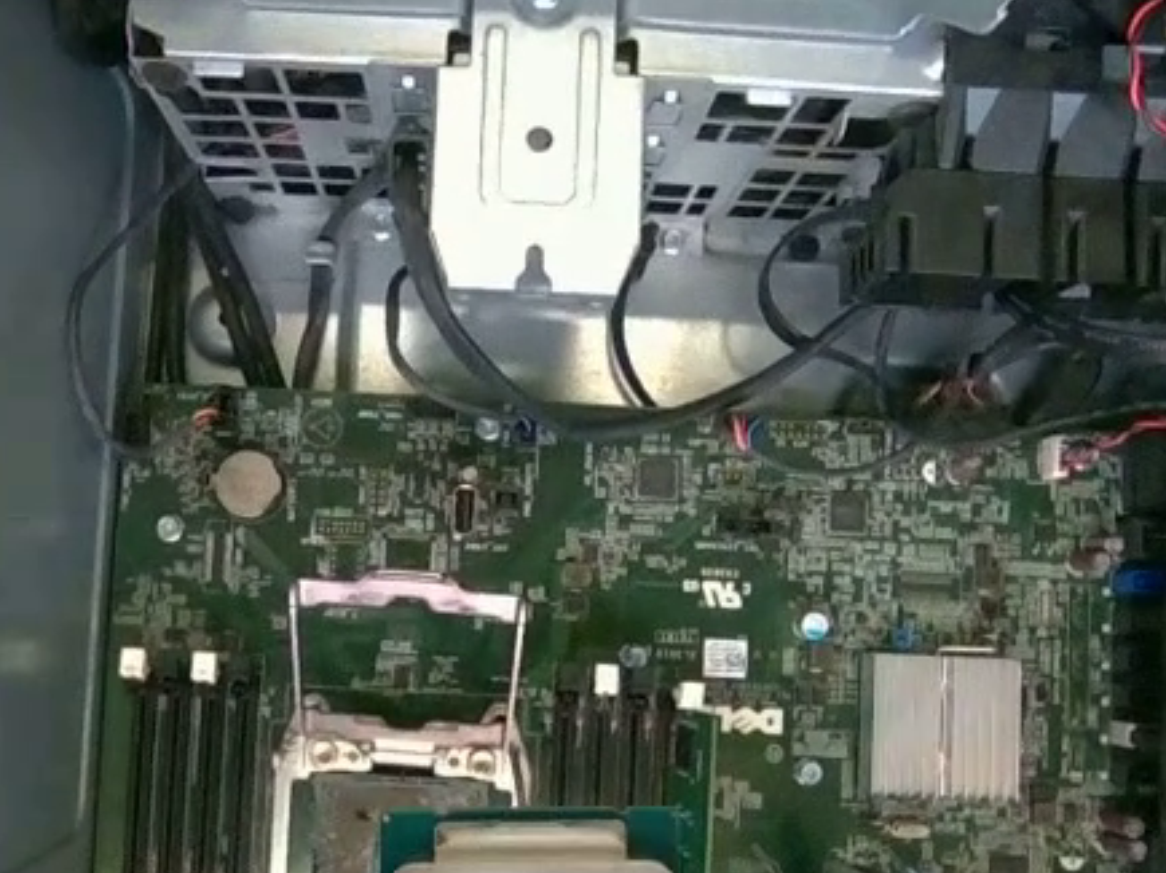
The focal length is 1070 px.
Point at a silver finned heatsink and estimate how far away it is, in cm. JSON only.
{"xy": [944, 721], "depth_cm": 30.7}
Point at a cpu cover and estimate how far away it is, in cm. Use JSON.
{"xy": [400, 657], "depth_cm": 31.8}
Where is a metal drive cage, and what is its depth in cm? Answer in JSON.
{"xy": [537, 17], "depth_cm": 24.6}
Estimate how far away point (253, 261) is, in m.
0.344
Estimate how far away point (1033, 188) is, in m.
0.250
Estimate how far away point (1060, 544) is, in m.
0.320
